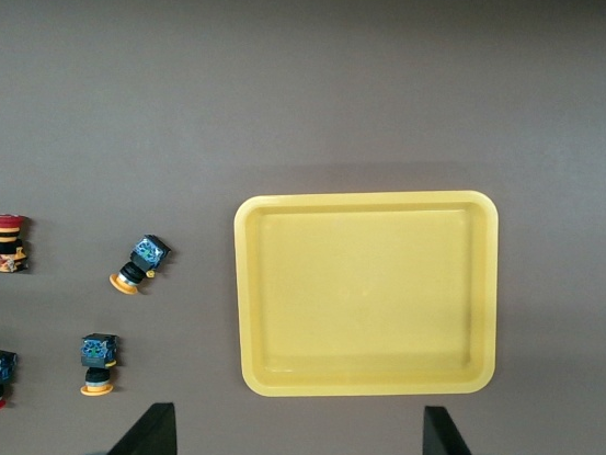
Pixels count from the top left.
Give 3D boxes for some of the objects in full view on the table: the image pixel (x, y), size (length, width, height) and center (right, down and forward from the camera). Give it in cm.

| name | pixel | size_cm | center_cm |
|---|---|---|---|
| yellow plastic tray | [355, 293] | [33.0, 26.6, 2.9] | [8.4, 9.0, 55.0] |

